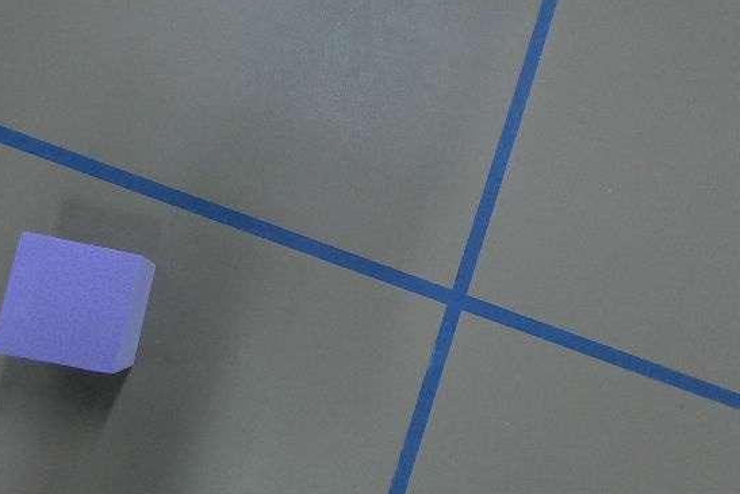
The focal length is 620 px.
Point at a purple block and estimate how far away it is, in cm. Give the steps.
Pixel: (73, 306)
Edge pixels: (61, 363), (86, 244)
Size in the image = sqrt((86 - 61)^2 + (363 - 244)^2) = 122 px
Actual size: about 6.0 cm
Depth = focal length * actual size / size in the image = 620 * 6.0 / 122 = 30.5 cm
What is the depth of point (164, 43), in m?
0.395
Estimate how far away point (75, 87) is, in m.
0.385
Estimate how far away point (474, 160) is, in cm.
41.0
